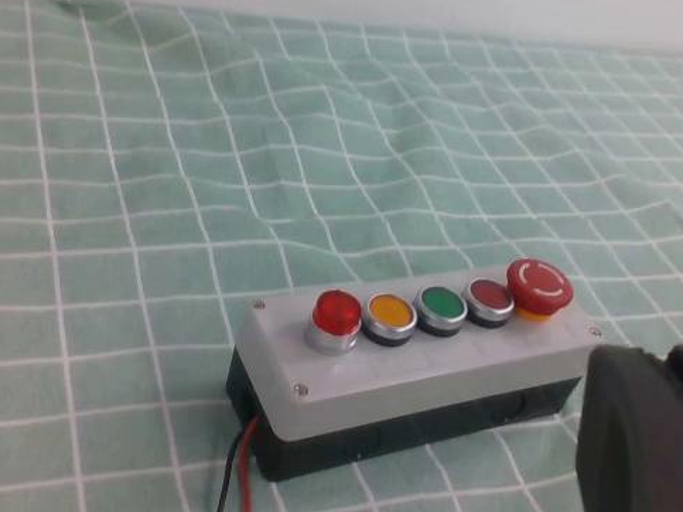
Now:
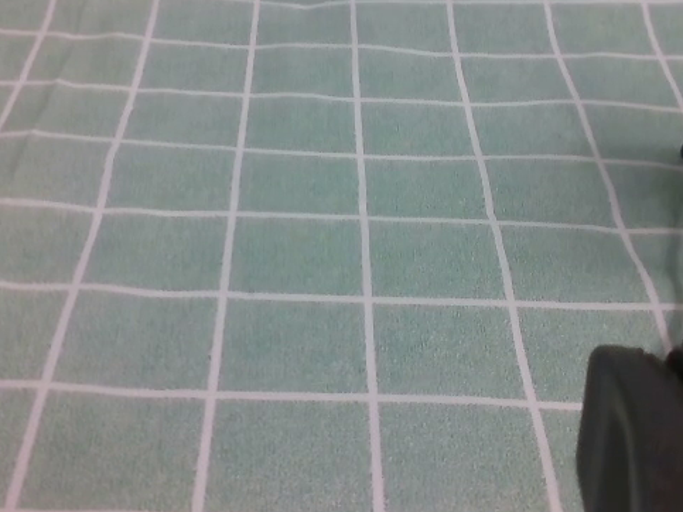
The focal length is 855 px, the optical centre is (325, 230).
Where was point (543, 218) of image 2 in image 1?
[118, 467]
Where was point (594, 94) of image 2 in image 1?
[167, 338]
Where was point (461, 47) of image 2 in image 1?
[64, 298]
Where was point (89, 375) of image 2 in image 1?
out of view
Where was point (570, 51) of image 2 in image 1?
[152, 295]
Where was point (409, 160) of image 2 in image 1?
[14, 426]
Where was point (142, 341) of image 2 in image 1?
out of view
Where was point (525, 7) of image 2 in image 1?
[118, 256]
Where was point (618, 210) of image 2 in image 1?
[174, 449]
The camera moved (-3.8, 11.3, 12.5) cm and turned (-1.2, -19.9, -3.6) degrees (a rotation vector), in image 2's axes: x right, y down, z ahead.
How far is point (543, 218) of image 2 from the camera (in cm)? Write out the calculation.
Match in image 1: (118, 467)
Lens distortion: small
With the camera's turn undone = (118, 467) rotated by (1.2, 19.9, 3.6) degrees = (406, 438)
Parallax in y = 438 - 218 = 220 px
Pixels from centre = 438 - 230 = 208 px
Depth = (focal length × move down - pixels from centre × move ahead) / parallax = (855 × 11.3 - 208 × 12.5) / 220 = (9661.5 - 2600) / 220 = 7061.5 / 220 = 32.1 cm
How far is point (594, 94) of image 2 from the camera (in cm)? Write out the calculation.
Match in image 1: (167, 338)
Lens distortion: small
With the camera's turn undone = (167, 338) rotated by (1.2, 19.9, 3.6) degrees = (461, 319)
Parallax in y = 319 - 94 = 225 px
Pixels from centre = 319 - 230 = 89 px
Depth = (focal length × move down - pixels from centre × move ahead) / parallax = (855 × 11.3 - 89 × 12.5) / 225 = (9661.5 - 1112.5) / 225 = 8549 / 225 = 38.0 cm
